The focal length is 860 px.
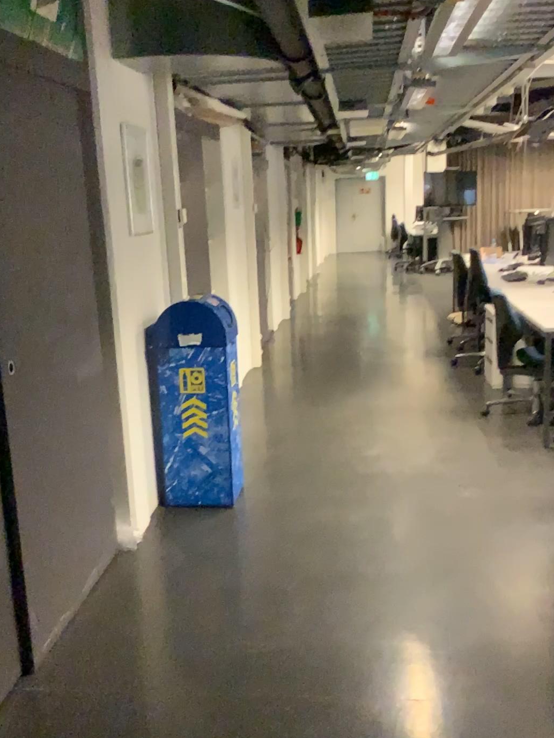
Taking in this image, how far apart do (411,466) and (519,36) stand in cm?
236

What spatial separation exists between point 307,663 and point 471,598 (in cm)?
77

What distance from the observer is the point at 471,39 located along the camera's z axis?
350 cm

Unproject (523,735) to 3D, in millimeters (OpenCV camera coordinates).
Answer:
(711, 1056, 2458)

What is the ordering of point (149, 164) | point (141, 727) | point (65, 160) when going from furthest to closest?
point (149, 164), point (65, 160), point (141, 727)

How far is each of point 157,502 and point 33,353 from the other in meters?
1.70

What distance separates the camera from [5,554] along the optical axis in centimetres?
272

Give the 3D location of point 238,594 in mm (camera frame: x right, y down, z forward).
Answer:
(-156, 909, 3416)

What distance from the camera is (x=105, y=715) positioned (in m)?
2.62

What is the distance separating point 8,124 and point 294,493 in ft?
8.05

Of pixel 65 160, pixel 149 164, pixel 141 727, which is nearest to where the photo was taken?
pixel 141 727

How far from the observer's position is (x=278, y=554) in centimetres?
378

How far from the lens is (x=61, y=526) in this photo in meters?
3.21

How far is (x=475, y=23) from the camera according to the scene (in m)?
3.20

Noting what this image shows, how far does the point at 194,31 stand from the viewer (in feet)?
12.8

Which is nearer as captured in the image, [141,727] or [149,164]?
[141,727]

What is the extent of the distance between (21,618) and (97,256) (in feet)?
5.33

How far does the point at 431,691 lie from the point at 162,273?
2750mm

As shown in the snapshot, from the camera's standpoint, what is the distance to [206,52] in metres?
4.01

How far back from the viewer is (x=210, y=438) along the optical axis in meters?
4.38

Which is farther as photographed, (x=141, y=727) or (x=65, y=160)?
(x=65, y=160)

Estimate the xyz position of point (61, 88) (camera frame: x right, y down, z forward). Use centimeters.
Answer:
(-83, -108, 330)
